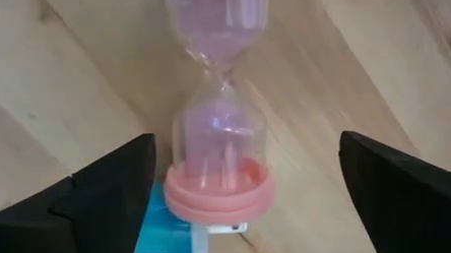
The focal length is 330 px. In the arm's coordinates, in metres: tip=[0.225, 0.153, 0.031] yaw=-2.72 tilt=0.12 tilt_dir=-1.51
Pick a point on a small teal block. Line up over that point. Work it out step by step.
Small teal block: at (167, 238)
Where the gripper would land: (250, 133)
Offset right in the picture ~ -0.033 m
Offset up in the picture ~ -0.046 m
Picture right, in the arm's axes = (cos(yaw), sin(yaw)) = (cos(-2.72), sin(-2.72)) = (-0.912, -0.409)
Picture up, in the arm's axes = (-sin(yaw), cos(yaw)) = (0.409, -0.912)
Move = offset right * picture right + offset up * picture up = -0.033 * (-0.912, -0.409) + (-0.046) * (0.409, -0.912) = (0.011, 0.055) m
Goal = tip + move = (0.225, 0.153) + (0.011, 0.055) = (0.236, 0.208) m
Length of the move = sqrt(0.011**2 + 0.055**2) = 0.056 m
Lined up before moving (within 0.02 m)? 0.056 >= 0.02, so no
